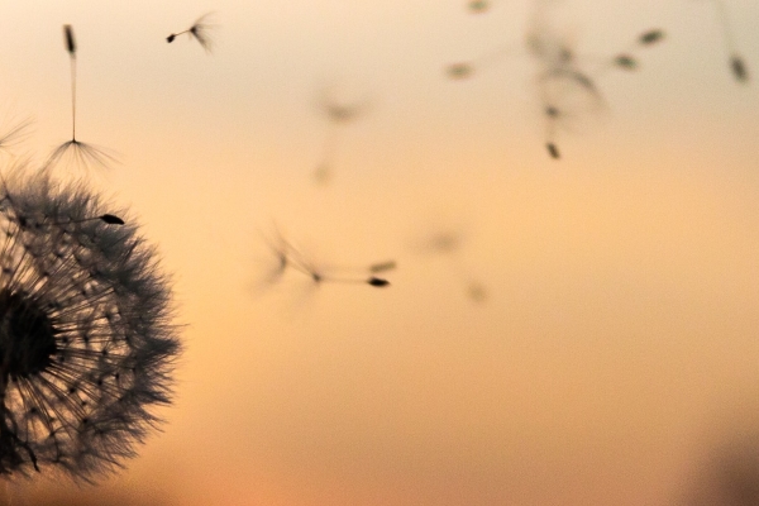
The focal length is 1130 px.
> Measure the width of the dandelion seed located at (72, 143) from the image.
It measures about 7 millimeters.
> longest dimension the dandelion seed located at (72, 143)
Roughly 17 millimeters at its longest.
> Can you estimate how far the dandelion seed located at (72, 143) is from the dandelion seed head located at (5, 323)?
29 millimeters
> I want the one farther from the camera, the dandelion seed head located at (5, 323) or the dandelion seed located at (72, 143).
The dandelion seed.
